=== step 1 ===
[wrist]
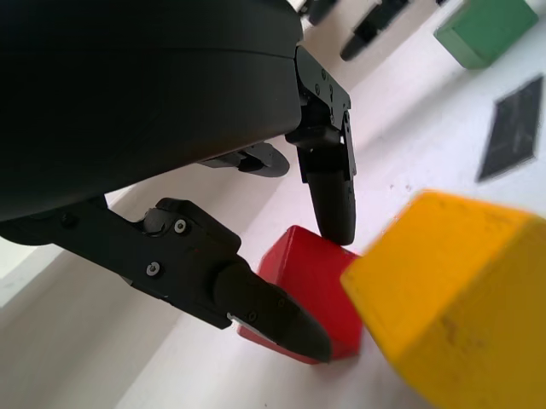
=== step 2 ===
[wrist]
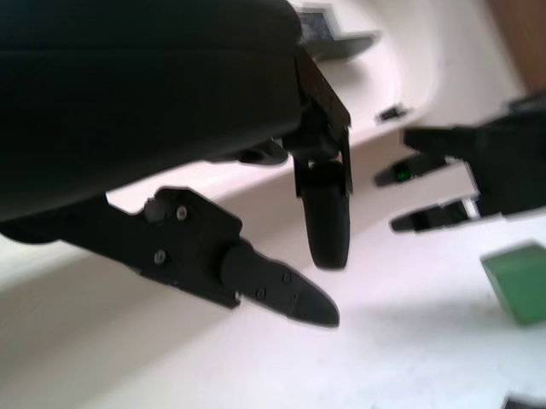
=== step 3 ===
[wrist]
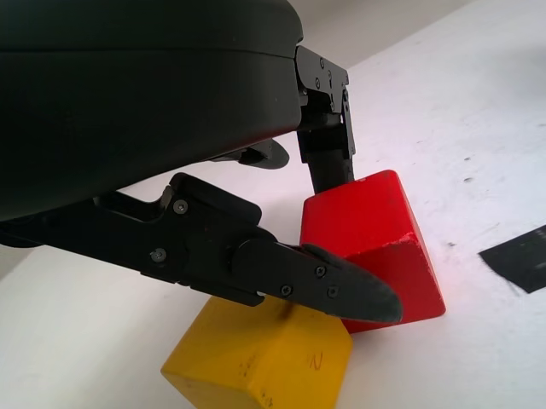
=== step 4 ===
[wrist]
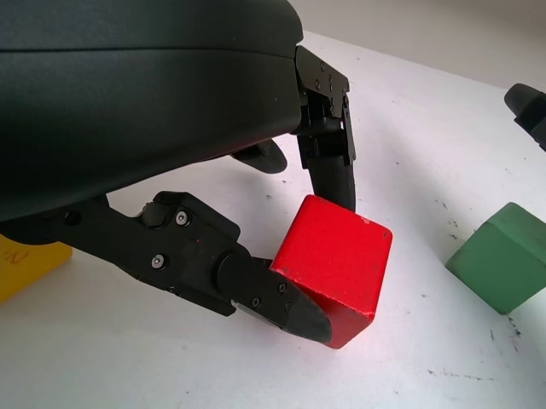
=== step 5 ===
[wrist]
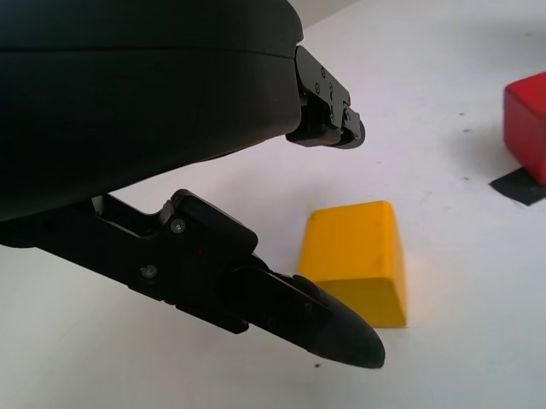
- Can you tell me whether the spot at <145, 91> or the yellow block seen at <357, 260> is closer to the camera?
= spot at <145, 91>
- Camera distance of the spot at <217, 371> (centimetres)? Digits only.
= 19.8
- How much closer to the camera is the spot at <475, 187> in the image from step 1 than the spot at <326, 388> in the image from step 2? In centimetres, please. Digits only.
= 7.9
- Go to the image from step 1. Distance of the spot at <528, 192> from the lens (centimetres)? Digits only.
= 14.2
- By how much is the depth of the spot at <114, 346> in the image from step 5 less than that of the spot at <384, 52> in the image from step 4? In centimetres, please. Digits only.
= 32.9
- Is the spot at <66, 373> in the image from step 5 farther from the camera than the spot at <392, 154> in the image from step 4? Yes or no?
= No
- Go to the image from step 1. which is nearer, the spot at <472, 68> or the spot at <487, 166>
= spot at <487, 166>
